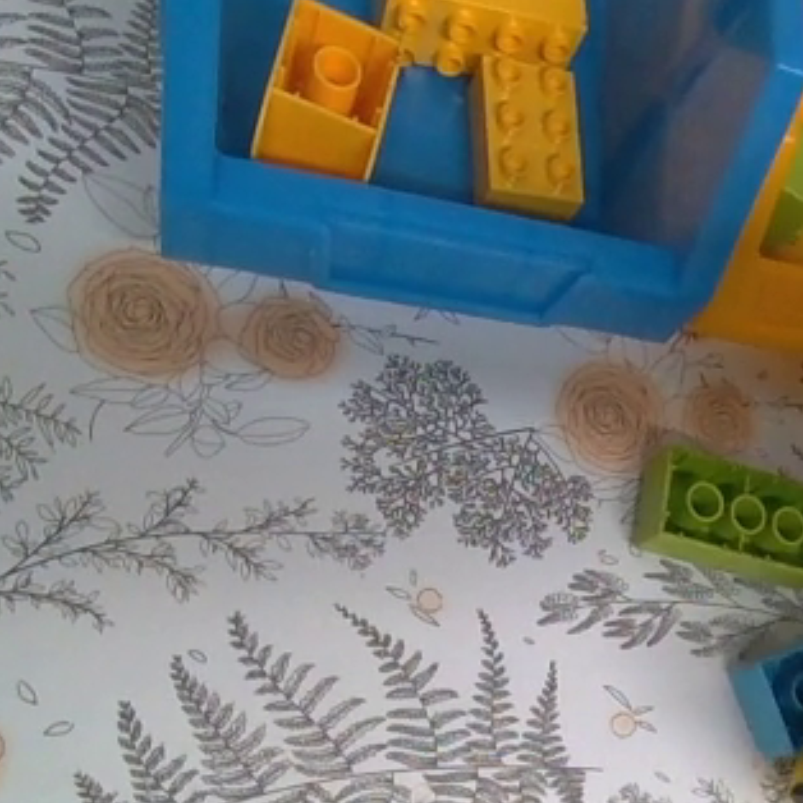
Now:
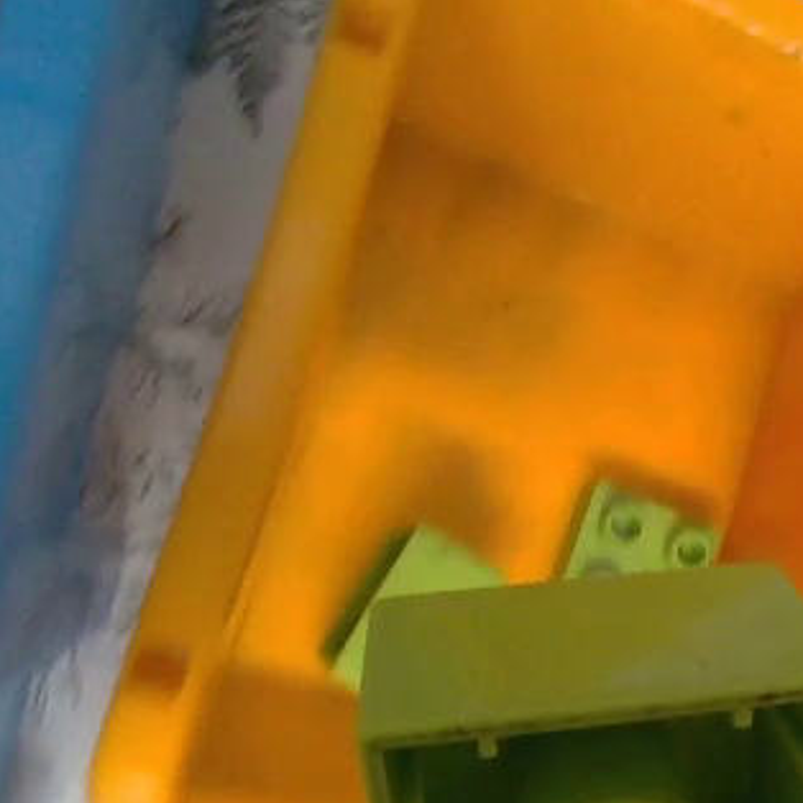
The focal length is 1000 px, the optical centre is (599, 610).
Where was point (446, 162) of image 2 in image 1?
out of view
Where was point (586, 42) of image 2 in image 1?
out of view
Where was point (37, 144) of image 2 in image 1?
out of view
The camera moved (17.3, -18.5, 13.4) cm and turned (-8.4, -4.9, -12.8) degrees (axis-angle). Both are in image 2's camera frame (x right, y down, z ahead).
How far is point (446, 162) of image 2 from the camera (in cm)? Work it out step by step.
Same point in image 1: out of view, so can't triangulate
Depth by eye ~ 20.5 cm
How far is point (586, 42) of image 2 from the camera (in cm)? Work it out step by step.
Same point in image 1: out of view, so can't triangulate
Depth by eye ~ 16.1 cm
